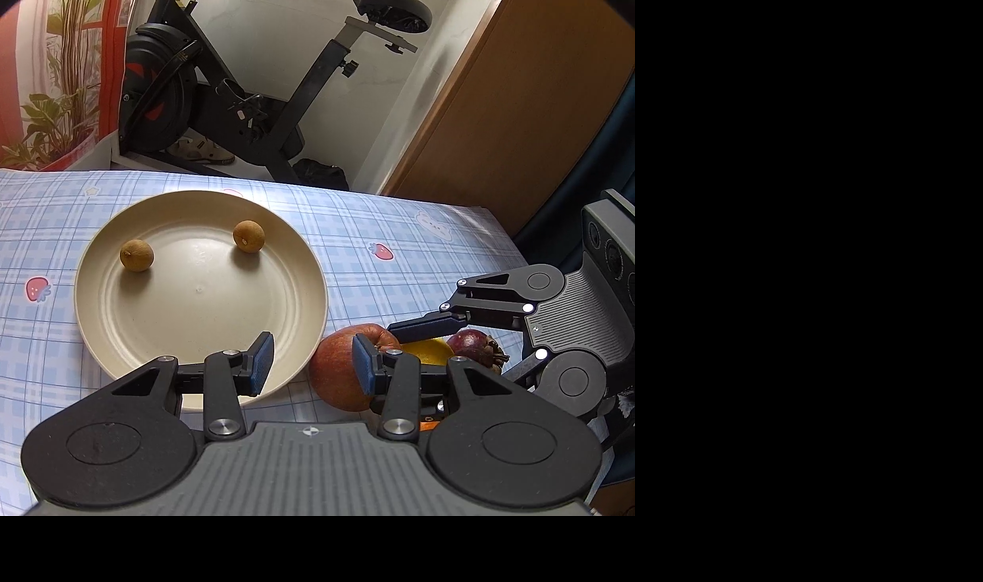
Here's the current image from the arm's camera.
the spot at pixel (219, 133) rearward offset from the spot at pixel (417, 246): 0.54 meters.
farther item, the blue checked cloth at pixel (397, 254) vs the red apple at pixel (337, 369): The blue checked cloth.
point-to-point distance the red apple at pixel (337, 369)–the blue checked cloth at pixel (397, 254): 0.20 meters.
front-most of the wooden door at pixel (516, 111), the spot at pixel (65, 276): The spot at pixel (65, 276).
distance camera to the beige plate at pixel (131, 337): 0.18 meters.
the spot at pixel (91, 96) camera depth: 0.57 meters.
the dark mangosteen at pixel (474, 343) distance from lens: 0.22 meters.
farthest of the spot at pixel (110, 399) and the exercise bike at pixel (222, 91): The exercise bike at pixel (222, 91).
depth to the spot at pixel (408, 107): 0.72 meters.
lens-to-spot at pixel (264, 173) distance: 1.11 meters.
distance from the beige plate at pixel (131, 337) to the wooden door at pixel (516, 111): 0.63 meters.
